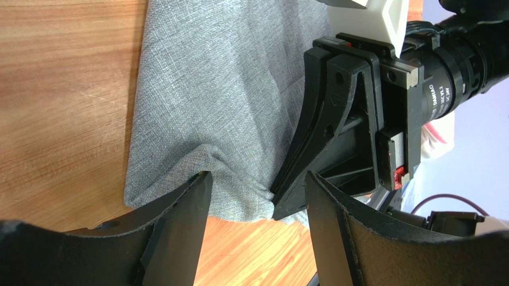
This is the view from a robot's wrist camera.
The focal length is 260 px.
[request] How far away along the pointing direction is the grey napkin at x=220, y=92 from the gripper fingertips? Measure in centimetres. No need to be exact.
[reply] About 4 cm
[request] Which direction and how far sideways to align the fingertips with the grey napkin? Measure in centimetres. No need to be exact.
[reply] Left 2 cm
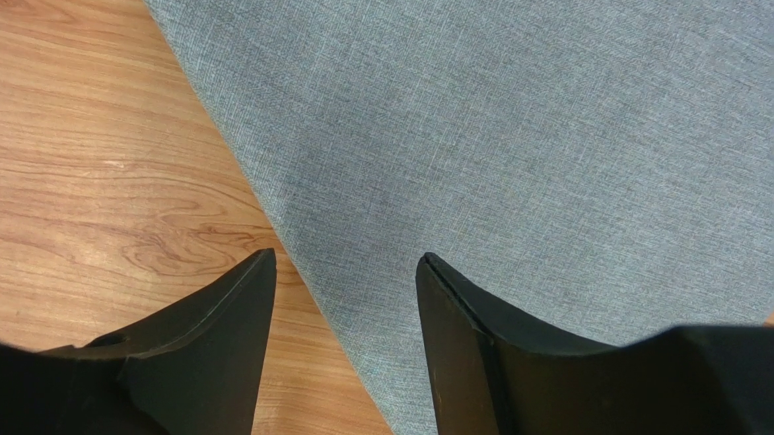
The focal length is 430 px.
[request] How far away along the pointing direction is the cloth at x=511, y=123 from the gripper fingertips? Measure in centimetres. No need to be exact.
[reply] About 7 cm
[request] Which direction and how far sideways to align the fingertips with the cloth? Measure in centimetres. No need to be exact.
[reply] Right 7 cm
